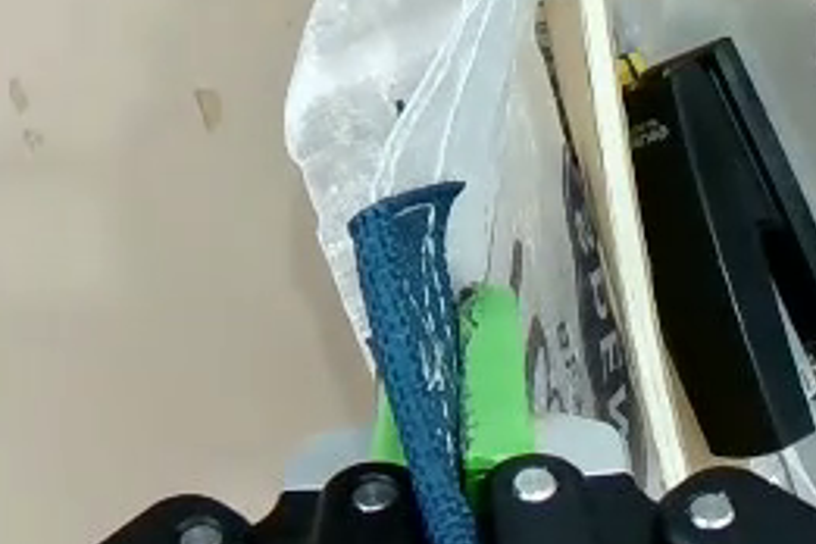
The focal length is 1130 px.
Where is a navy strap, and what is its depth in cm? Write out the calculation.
Location: (401, 232)
Endpoints: (404, 194), (420, 509)
Apparent size = √((420 − 404)² + (509 − 194)²) = 315 px
Real size ≈ 3.5 cm
Distance from the camera = focal length × real size / apparent size = 1130 × 3.5 / 315 = 12.6 cm
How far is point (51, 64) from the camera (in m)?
0.324
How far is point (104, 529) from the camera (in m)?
0.309
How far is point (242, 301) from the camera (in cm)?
32.9
